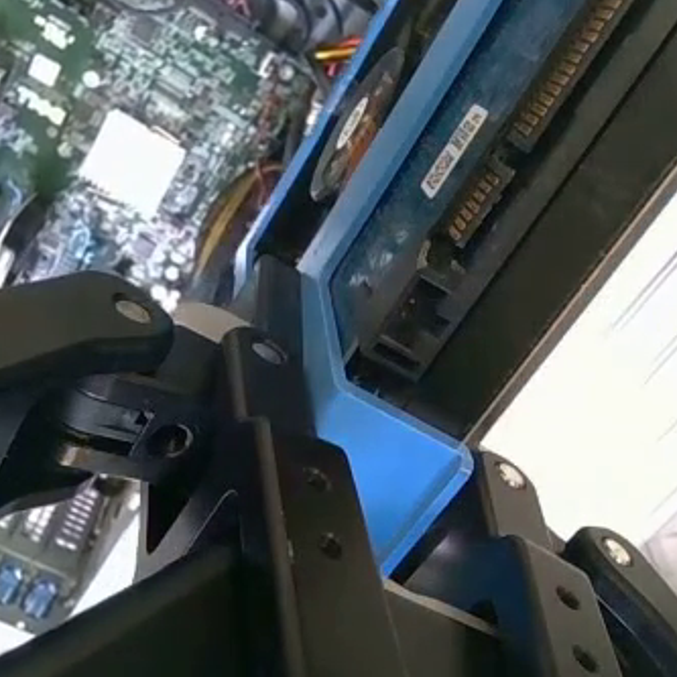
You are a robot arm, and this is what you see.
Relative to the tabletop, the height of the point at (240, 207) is 7 centimetres.
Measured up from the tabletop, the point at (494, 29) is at 30 centimetres.
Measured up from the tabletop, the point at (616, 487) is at 0 centimetres.
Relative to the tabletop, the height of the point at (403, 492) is 35 centimetres.
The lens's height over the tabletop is 45 centimetres.
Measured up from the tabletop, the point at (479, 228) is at 33 centimetres.
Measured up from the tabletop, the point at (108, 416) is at 36 centimetres.
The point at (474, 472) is 35 centimetres above the tabletop.
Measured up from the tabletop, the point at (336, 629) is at 40 centimetres.
